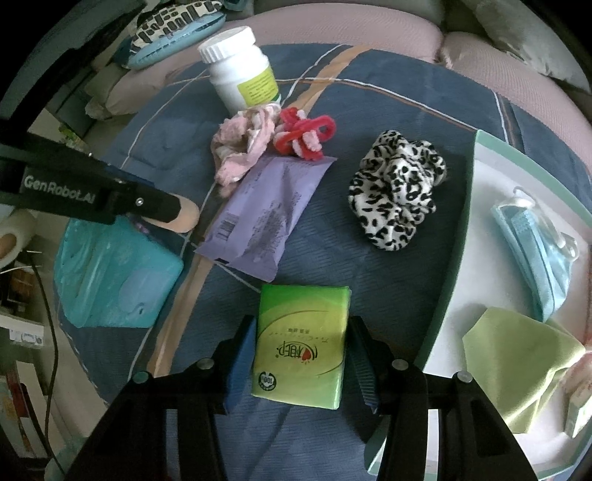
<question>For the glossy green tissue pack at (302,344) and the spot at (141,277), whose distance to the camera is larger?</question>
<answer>spot at (141,277)</answer>
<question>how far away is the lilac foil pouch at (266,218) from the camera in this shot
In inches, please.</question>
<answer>5.7</answer>
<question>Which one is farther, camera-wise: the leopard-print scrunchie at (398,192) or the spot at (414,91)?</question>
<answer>spot at (414,91)</answer>
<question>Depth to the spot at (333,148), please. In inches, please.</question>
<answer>6.3</answer>
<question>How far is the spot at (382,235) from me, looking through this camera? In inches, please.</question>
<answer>4.5</answer>
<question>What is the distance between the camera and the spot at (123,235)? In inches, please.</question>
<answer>4.2</answer>
